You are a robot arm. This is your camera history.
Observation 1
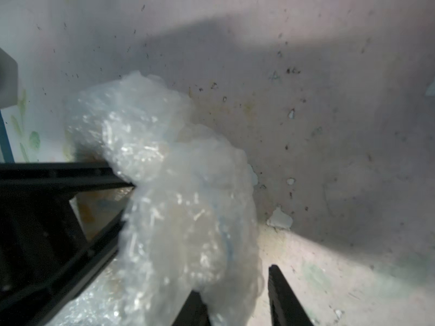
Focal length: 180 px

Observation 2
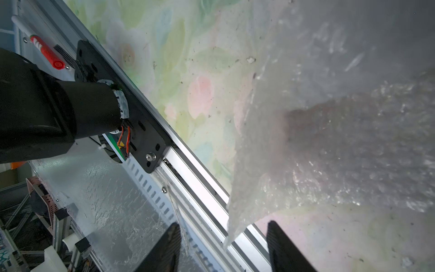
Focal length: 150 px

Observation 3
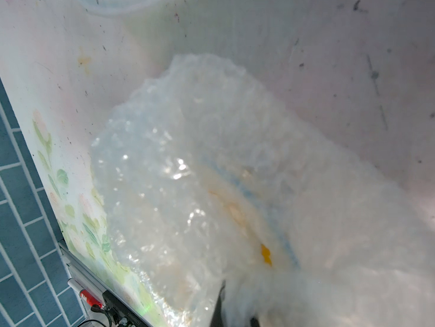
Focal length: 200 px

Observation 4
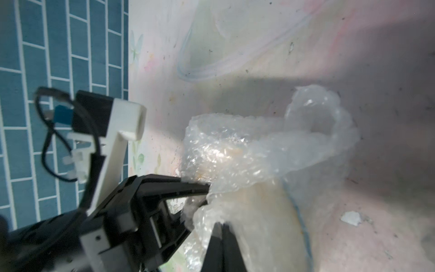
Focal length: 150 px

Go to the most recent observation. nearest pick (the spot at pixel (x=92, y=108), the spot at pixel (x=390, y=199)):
spot at pixel (x=390, y=199)
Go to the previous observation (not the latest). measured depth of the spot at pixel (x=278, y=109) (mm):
110
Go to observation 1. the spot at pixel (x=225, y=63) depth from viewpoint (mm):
113
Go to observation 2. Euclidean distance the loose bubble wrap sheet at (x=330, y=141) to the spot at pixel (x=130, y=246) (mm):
414
